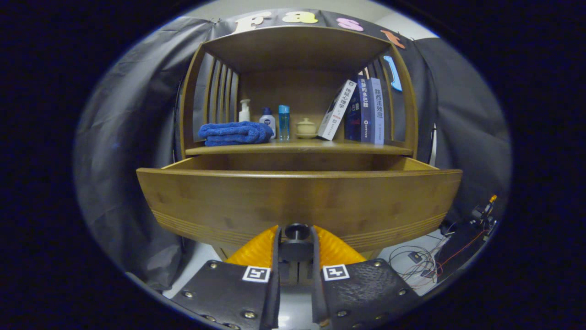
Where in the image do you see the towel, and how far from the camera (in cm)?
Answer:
(x=234, y=133), 32.2 centimetres
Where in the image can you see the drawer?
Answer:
(x=297, y=197)
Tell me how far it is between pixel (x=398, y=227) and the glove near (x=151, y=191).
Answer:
The camera can't see the glove from here.
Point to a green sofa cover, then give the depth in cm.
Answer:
There isn't a green sofa cover in this view.
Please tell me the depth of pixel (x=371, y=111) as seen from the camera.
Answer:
39.1 centimetres
